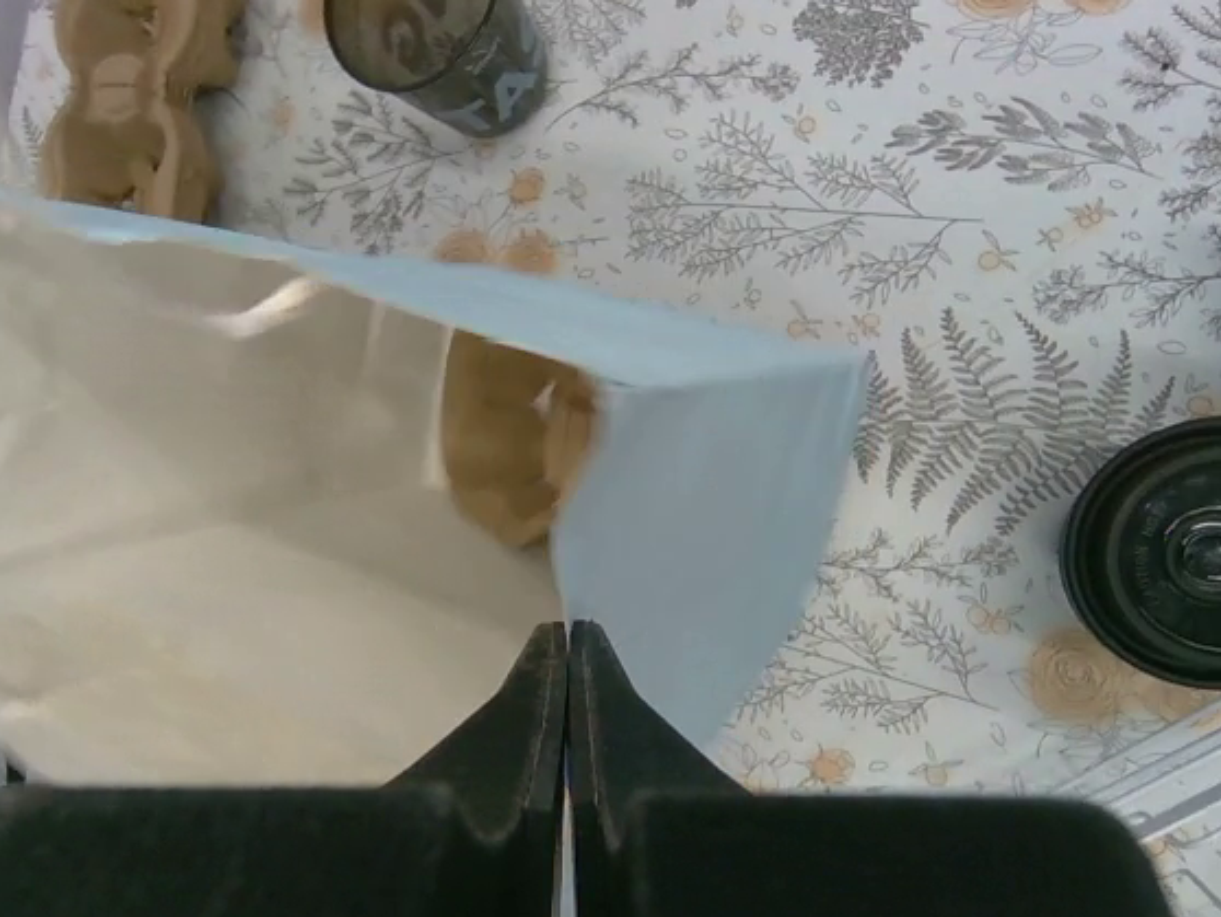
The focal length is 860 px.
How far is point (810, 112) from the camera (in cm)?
40.8
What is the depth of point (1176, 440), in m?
0.28
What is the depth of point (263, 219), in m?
0.52
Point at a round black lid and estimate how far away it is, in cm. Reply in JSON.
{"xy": [1169, 556], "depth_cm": 27.3}
